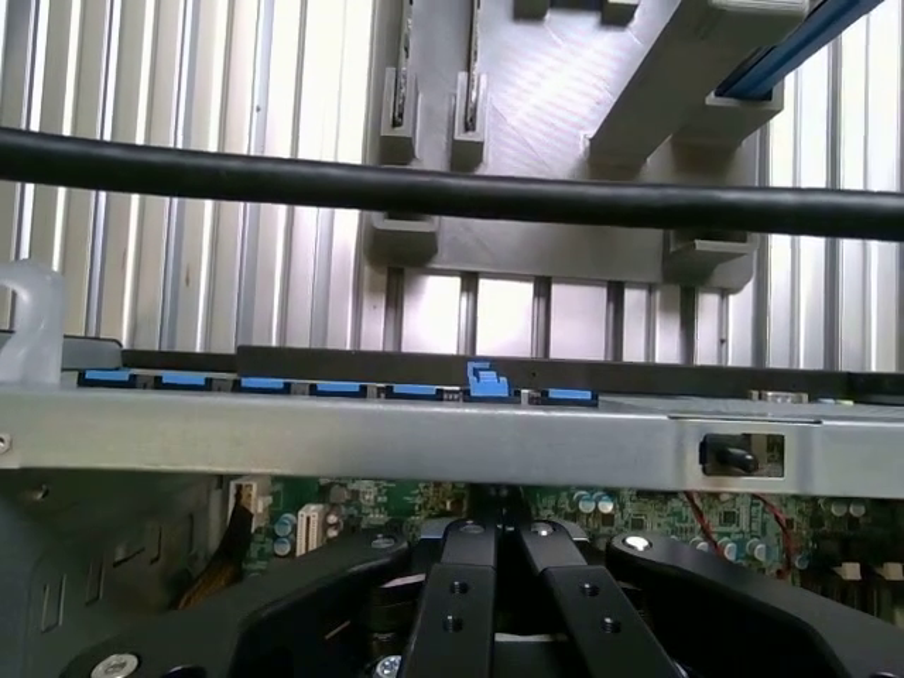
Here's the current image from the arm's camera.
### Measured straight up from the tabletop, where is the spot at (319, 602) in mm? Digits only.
200

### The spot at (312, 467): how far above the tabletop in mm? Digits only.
172

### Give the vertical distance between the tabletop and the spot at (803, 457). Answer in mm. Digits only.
171

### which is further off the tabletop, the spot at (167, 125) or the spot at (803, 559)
spot at (803, 559)

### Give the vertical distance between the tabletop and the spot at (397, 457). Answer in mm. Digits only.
172

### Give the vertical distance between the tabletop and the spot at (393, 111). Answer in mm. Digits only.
29

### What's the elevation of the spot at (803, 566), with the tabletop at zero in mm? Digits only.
24

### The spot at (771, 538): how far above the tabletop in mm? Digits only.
22

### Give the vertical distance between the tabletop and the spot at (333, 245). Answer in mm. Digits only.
0

